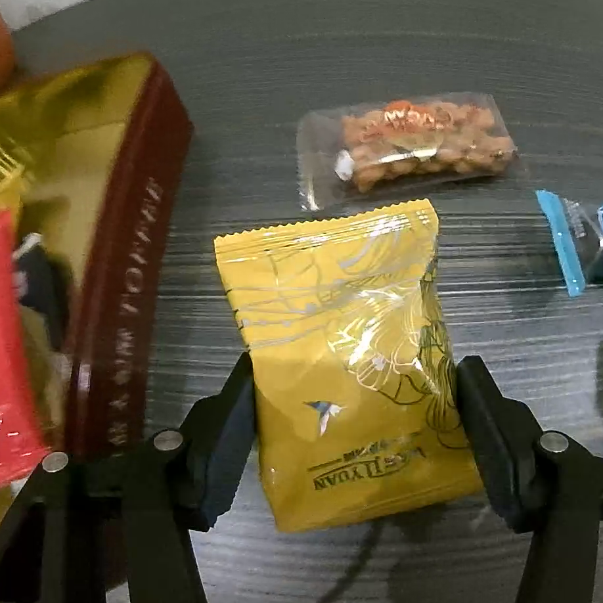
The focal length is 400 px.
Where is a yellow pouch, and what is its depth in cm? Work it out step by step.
Position in the image: (337, 314)
Endpoints: (256, 385), (449, 349)
Apparent size = √((449 - 256)² + (385 - 349)²) = 196 px
Actual size ≈ 5.3 cm
Distance from the camera = focal length · actual size / apparent size = 400 · 5.3 / 196 = 10.8 cm
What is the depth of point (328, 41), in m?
0.23
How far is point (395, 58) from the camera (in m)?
0.22
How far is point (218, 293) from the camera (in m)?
0.16
